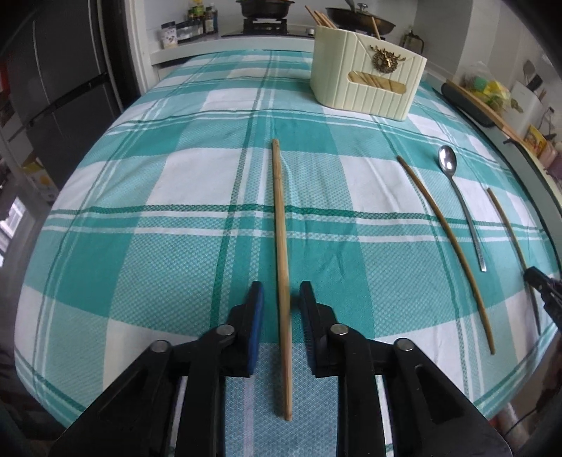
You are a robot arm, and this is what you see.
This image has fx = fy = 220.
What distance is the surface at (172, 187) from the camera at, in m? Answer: It's about 0.170 m away.
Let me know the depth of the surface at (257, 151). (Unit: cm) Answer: 19.9 cm or so.
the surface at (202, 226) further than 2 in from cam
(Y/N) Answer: Y
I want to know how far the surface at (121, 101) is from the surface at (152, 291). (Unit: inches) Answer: Close to 33.0 in.
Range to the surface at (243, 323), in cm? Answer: It's 8.3 cm away.
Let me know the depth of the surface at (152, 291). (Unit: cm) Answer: Around 12.0 cm.
